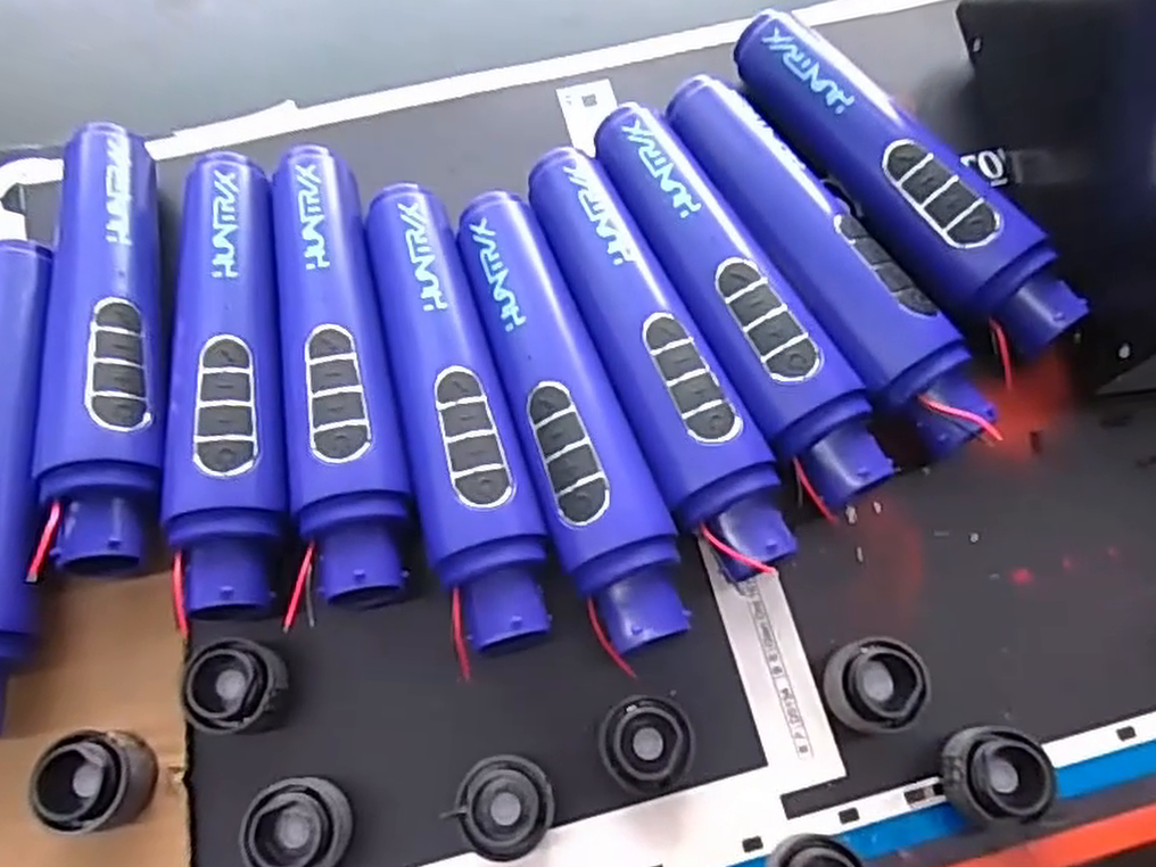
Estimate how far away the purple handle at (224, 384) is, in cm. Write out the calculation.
Opposite edges: (224, 152), (224, 613)
Physical size ≈ 16.7 cm
Size in the image = 613 - 152 = 461 px
Focal length ≈ 850 px
Distance = focal length × physical size / size in the image = 850 × 16.7 / 461 = 30.8 cm
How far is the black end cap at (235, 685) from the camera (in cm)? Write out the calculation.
Opposite edges: (181, 687), (288, 687)
Physical size ≈ 3.5 cm
Size in the image = 288 - 181 = 107 px
Distance = focal length × physical size / size in the image = 850 × 3.5 / 107 = 27.8 cm
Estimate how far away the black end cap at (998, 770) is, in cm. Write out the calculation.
Opposite edges: (940, 775), (1055, 775)
Physical size ≈ 3.6 cm
Size in the image = 1055 - 940 = 115 px
Distance = focal length × physical size / size in the image = 850 × 3.6 / 115 = 26.6 cm
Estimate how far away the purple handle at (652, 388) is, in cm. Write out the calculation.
Opposite edges: (556, 150), (766, 569)
Physical size ≈ 17.2 cm
Size in the image = √((766 - 556)² + (569 - 150)²) = 469 px
Distance = focal length × physical size / size in the image = 850 × 17.2 / 469 = 31.2 cm
